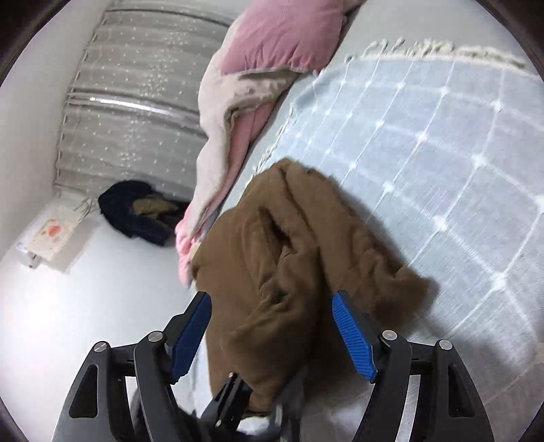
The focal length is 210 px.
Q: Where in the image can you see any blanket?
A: column 425, row 136
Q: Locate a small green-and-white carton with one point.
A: I can't answer that: there isn't a small green-and-white carton in the photo.
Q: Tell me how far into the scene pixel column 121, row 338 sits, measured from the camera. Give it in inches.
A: 46.7 inches
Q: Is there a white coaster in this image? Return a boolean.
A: False
